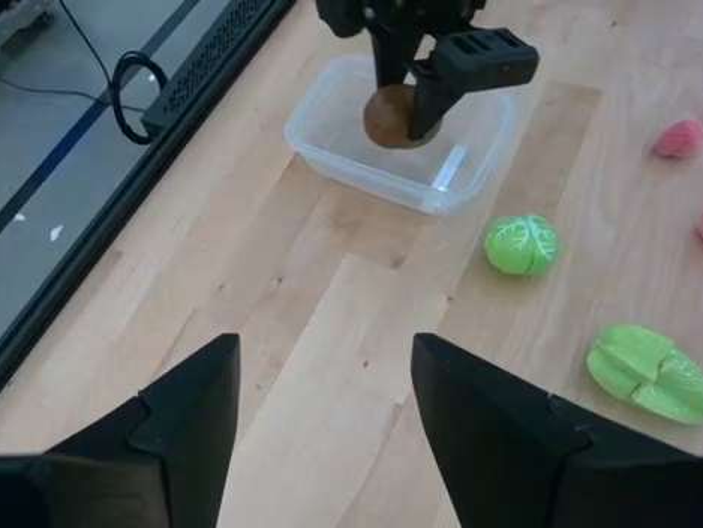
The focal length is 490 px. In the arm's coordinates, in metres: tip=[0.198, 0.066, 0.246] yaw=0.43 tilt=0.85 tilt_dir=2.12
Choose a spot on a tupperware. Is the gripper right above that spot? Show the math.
Tupperware: pixel (433, 171)
Going straight down, the gripper lands at: (353, 478)
Gap right in the image ~ 0.089 m
Gap up in the image ~ 0.253 m
Image right, in the arm's axes = (cos(yaw), sin(yaw)) = (cos(0.43), sin(0.43)) = (0.909, 0.417)
Image up, in the arm's axes = (-sin(yaw), cos(yaw)) = (-0.417, 0.909)
Move = gap right * image right + gap up * image up = 0.089 * (0.909, 0.417) + 0.253 * (-0.417, 0.909) = (-0.025, 0.267) m
Goal = tip + move = (0.198, 0.066) + (-0.025, 0.267) = (0.173, 0.333) m
Length of the move = sqrt((-0.025)**2 + 0.267**2) = 0.268 m
Lined up (within 0.02 m)? 0.268 >= 0.02, so no
